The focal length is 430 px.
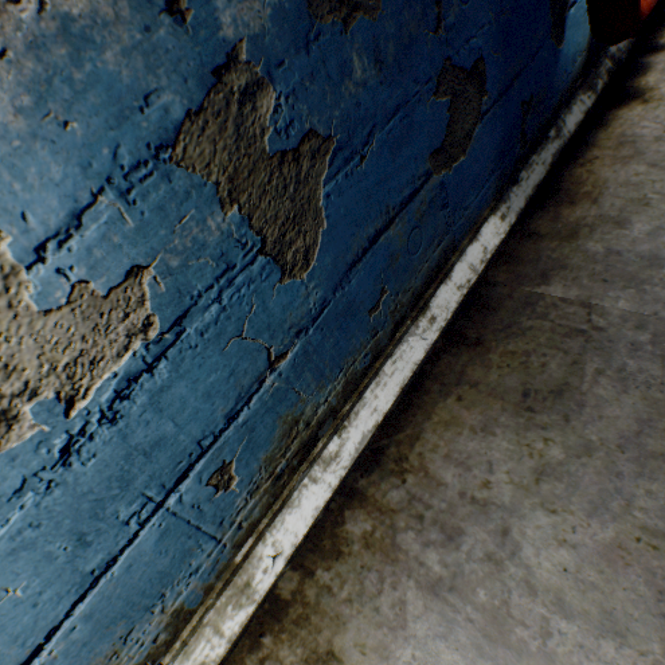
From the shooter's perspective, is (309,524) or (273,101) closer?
(273,101)

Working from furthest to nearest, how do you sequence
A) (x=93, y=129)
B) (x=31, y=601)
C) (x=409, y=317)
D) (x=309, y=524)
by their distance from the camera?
1. (x=409, y=317)
2. (x=309, y=524)
3. (x=31, y=601)
4. (x=93, y=129)

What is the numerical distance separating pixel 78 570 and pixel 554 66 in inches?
117

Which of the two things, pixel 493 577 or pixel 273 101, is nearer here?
pixel 273 101

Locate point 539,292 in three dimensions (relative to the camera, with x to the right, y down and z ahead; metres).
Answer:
(0.93, -0.18, 1.96)

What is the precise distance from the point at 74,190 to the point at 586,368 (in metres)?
1.72

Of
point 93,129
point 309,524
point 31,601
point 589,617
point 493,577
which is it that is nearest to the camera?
point 93,129

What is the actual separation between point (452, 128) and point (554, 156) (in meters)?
1.11

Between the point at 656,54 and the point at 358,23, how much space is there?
286 centimetres

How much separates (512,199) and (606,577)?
176cm

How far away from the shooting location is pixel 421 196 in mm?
1693

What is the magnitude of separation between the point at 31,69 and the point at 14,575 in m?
0.97

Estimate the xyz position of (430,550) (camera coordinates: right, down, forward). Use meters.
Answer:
(0.32, 0.72, 1.40)

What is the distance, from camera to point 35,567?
35.7 inches

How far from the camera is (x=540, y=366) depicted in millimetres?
1713

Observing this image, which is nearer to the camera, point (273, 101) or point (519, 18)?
point (273, 101)

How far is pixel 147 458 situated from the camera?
1.05 metres

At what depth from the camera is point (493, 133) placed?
2.02m

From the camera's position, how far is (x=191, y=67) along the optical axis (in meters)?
0.89

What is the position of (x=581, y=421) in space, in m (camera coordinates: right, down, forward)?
(0.88, 0.32, 1.52)

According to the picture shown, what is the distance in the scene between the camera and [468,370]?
1808 mm

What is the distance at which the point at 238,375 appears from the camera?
3.97 ft

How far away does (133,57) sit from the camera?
81 cm
